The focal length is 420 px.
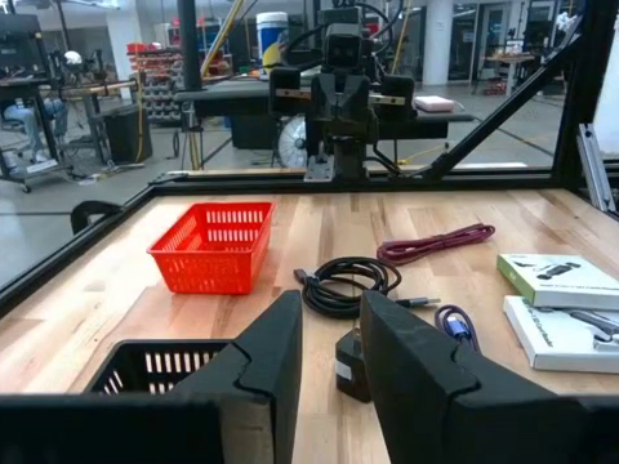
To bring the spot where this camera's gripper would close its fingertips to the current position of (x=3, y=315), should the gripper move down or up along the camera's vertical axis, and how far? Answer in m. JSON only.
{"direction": "down", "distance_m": 0.065}

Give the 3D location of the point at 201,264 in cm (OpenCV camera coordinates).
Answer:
(-10.6, 3.2, 40.8)

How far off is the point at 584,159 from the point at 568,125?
66 mm

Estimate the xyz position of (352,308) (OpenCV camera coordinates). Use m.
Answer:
(0.038, 0.068, 0.369)

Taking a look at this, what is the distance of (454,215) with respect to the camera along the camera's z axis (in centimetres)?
56.2

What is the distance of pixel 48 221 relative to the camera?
2.38 metres

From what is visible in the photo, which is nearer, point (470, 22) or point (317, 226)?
point (317, 226)

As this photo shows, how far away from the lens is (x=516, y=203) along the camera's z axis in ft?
1.96

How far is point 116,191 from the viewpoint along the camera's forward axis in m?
2.74

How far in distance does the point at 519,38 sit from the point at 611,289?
419.1 cm

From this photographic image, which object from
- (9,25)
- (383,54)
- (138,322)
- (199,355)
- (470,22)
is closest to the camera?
(199,355)

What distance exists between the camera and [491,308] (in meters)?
0.38

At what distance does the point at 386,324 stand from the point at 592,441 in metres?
0.05

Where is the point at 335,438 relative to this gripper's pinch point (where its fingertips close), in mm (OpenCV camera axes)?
(11, 111, 154)

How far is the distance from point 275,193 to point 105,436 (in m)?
0.68

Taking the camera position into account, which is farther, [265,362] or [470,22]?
[470,22]

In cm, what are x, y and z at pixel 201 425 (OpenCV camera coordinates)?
(-0.8, 1.5, 3.2)

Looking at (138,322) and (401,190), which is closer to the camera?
(138,322)

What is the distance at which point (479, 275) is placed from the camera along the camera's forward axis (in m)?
0.43

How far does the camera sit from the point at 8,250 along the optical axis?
2.08 m

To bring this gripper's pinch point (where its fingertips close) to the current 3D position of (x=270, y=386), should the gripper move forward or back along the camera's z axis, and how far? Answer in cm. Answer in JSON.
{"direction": "back", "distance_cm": 5.0}

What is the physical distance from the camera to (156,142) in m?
3.67

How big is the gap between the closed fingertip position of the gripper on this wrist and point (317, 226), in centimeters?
44.1

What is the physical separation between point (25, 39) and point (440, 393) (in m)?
3.72

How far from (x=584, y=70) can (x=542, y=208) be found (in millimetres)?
245

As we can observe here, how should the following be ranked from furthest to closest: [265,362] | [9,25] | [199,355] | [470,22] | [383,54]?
[470,22] → [9,25] → [383,54] → [199,355] → [265,362]

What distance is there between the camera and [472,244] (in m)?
0.49
